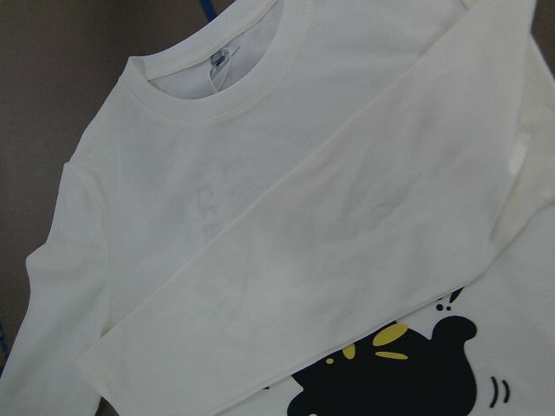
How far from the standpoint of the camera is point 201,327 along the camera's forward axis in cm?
36.6

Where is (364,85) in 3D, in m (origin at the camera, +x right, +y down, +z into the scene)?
(0.067, -0.095, 0.313)

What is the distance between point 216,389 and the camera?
35.9cm

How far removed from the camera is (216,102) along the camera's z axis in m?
0.364

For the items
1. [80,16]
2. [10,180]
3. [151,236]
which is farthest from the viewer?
[10,180]

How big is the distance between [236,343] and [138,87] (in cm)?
26.3

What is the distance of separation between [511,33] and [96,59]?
380 millimetres

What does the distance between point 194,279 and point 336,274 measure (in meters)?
0.134

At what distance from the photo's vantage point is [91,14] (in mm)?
423

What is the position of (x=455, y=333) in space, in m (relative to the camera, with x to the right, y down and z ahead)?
(0.127, 0.091, 0.287)

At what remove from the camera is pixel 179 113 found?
37.9 cm

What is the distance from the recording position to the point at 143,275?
1.285 feet

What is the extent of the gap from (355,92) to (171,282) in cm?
23.8

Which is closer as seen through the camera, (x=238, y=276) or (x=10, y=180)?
(x=238, y=276)

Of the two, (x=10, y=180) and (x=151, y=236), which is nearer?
(x=151, y=236)

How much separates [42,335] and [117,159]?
0.717 feet

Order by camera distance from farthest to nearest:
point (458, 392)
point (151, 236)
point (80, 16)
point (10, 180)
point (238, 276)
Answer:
point (10, 180) > point (80, 16) > point (151, 236) > point (238, 276) > point (458, 392)

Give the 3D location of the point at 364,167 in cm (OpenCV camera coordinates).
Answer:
(6.7, -3.0, 31.1)

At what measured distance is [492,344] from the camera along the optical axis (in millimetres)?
278

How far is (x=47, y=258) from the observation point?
17.37 inches

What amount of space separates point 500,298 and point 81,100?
43.2 centimetres

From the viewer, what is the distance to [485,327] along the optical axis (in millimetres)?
280

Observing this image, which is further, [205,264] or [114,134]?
[114,134]
